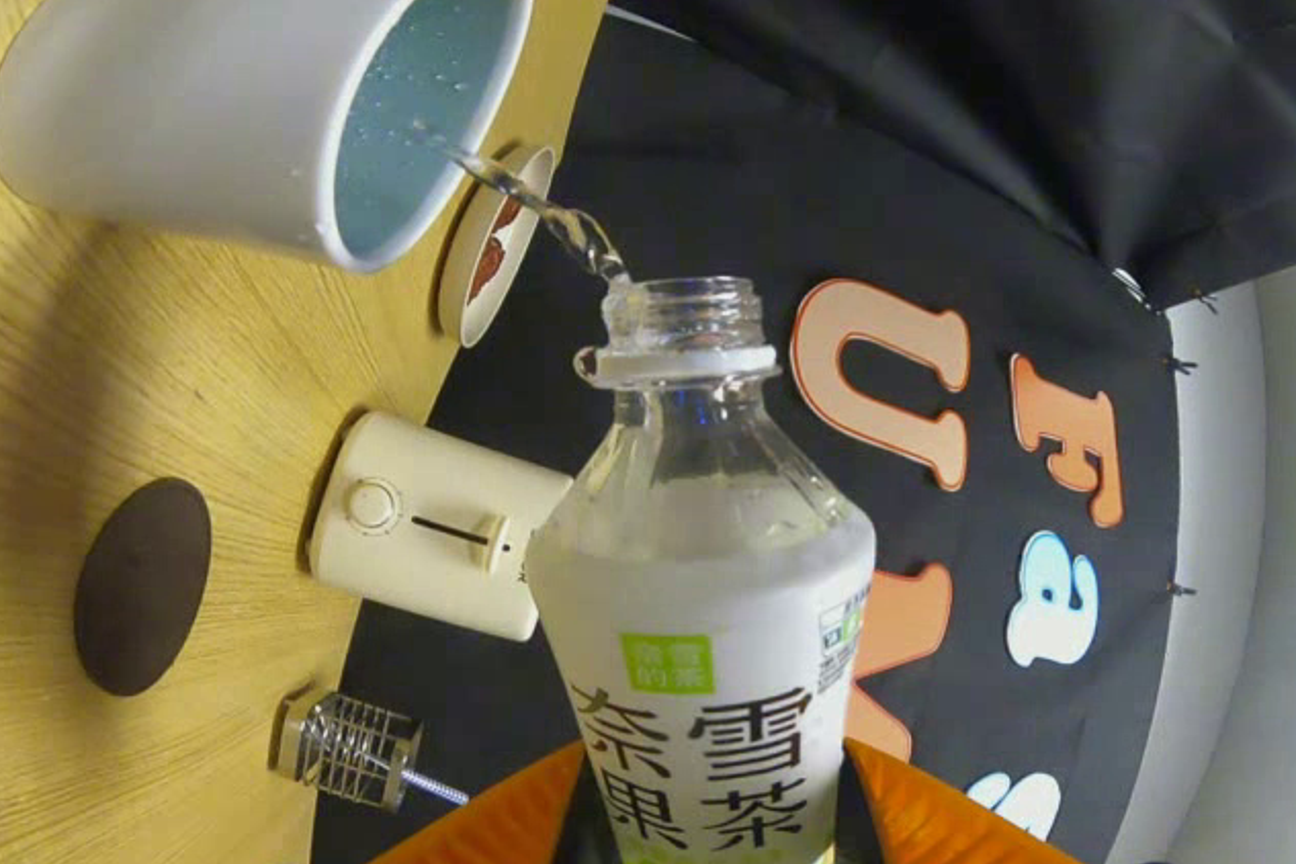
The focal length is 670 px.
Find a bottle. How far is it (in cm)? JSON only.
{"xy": [703, 545], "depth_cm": 8.6}
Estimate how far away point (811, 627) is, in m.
0.089
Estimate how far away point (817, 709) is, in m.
0.097
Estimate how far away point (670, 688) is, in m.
0.089
